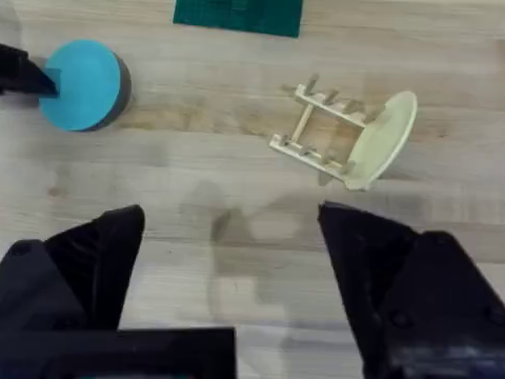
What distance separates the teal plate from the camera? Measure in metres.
0.467 meters or so.
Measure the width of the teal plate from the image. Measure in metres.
0.084 meters wide.
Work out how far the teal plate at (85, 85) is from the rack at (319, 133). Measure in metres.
Looks like 0.289 meters.
